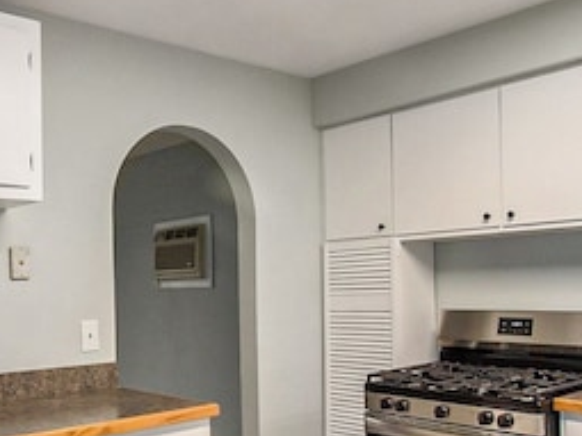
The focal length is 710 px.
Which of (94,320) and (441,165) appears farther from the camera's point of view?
(441,165)

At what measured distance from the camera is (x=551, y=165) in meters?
3.03

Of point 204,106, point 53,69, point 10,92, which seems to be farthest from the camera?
point 204,106

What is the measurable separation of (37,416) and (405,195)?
6.61ft

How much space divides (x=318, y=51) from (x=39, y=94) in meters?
1.46

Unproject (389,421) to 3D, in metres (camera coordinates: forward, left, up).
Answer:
(2.95, -0.40, -0.85)

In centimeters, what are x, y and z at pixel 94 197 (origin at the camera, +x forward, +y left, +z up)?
(284, 80, 8)

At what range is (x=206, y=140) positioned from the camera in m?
3.40

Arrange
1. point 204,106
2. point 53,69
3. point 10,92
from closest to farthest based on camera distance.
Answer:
1. point 10,92
2. point 53,69
3. point 204,106

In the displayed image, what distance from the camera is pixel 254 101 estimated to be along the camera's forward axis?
3566 millimetres

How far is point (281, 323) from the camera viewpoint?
11.6 feet

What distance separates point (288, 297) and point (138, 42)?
1410 mm

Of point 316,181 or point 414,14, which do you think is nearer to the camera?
point 414,14

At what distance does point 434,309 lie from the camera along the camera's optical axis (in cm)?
361

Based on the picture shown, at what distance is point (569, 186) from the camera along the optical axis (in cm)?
297

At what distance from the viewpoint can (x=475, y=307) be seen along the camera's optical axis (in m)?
3.48

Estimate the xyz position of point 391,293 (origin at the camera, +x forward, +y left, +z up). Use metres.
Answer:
(3.46, -0.47, -0.37)

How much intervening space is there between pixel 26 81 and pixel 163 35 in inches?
34.1

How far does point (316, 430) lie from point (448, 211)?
131 centimetres

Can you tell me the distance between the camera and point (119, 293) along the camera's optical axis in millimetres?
5714

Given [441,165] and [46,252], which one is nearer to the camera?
[46,252]

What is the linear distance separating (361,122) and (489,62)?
2.32 feet

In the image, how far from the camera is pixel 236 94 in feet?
11.4
